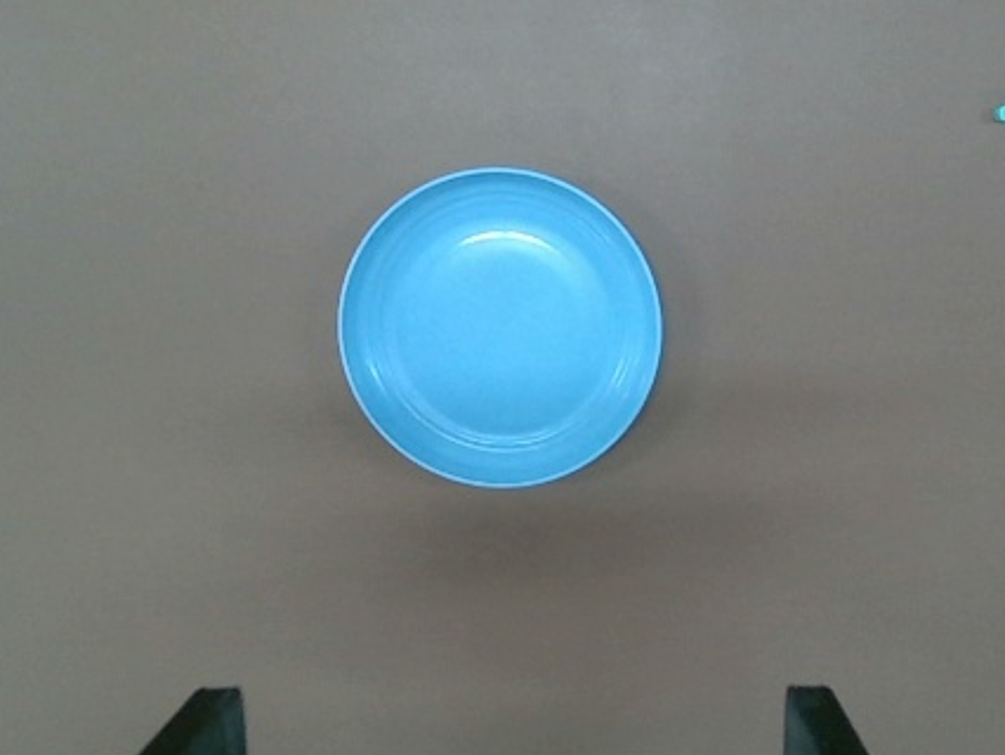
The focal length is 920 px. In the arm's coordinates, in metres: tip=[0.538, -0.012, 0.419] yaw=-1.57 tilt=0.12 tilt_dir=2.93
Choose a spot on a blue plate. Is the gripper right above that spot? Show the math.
Blue plate: pixel (498, 326)
Where the gripper would land: (576, 322)
Error right in the image: about -0.049 m
Error up in the image: about -0.002 m
Image right, in the arm's axes = (cos(yaw), sin(yaw)) = (cos(-1.57), sin(-1.57)) = (0.001, -1.000)
Image up, in the arm's axes = (-sin(yaw), cos(yaw)) = (1.000, 0.001)
Move = error right * image right + error up * image up = -0.049 * (0.001, -1.000) + (-0.002) * (1.000, 0.001) = (-0.002, 0.049) m
Target = tip + move = (0.538, -0.012) + (-0.002, 0.049) = (0.536, 0.037) m
Length of the move = sqrt((-0.002)^2 + 0.049^2) = 0.049 m
Lined up (within 0.02 m)? 0.049 >= 0.02, so no
